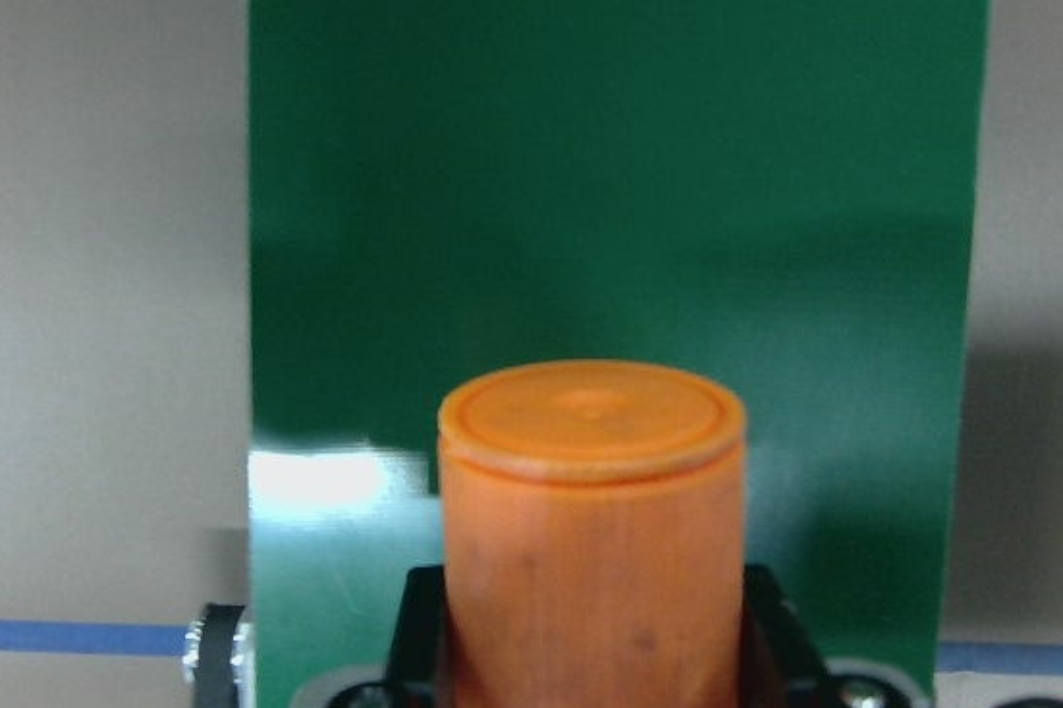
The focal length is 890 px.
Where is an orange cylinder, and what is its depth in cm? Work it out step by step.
Location: (595, 471)
Edge pixels: (446, 558), (741, 558)
Apparent size = 741 − 446 = 295 px
Actual size ≈ 4.3 cm
Distance = focal length × actual size ÷ apparent size = 890 × 4.3 ÷ 295 = 13.0 cm
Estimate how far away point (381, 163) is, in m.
0.183
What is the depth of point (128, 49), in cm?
25.3
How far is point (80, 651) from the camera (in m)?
0.275
